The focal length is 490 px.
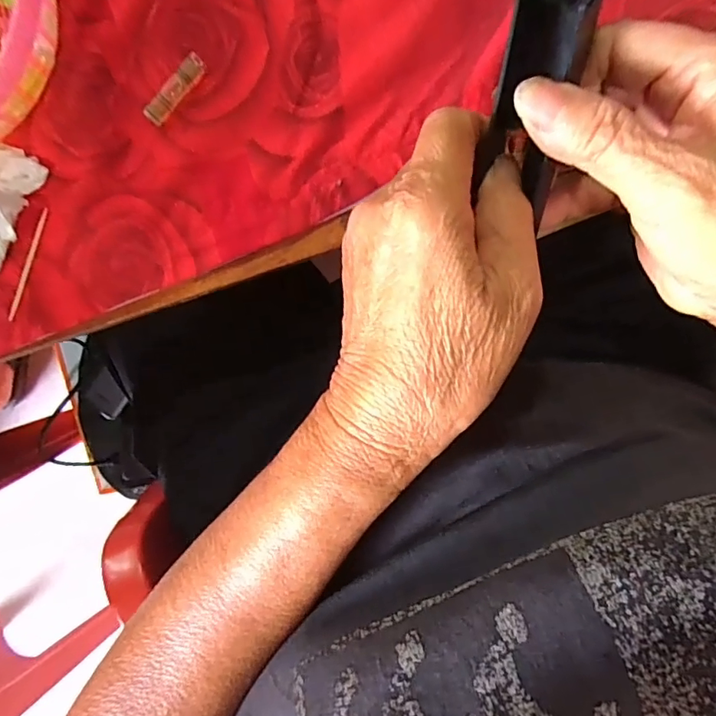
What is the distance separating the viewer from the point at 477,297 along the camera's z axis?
163mm

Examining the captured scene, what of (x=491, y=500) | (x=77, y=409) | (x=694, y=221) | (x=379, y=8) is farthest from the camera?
(x=77, y=409)

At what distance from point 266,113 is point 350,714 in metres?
0.27

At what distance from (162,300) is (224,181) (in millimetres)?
74

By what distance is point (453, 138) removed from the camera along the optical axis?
17.2 centimetres

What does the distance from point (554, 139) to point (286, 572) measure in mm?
181

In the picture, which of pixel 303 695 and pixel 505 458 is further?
pixel 505 458

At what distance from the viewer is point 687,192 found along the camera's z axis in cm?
15.3

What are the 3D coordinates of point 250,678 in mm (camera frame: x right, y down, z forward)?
(-42, 126, 192)

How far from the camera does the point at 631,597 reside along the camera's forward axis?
146 mm

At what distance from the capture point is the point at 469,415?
0.17m

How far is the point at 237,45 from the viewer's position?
10.07 inches

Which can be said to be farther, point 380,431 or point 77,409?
point 77,409

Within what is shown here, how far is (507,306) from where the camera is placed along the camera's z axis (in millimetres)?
168

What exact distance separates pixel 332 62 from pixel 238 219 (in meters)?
0.10

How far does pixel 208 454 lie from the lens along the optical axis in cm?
36.8

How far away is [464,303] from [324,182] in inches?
5.24

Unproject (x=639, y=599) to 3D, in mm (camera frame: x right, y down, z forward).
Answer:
(83, 71, 145)

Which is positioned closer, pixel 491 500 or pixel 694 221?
pixel 694 221

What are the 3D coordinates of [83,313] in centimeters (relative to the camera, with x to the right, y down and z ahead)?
(-14.9, -2.4, 26.6)

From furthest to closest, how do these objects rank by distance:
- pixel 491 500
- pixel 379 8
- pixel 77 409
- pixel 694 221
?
pixel 77 409, pixel 379 8, pixel 491 500, pixel 694 221

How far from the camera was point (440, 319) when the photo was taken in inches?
6.47
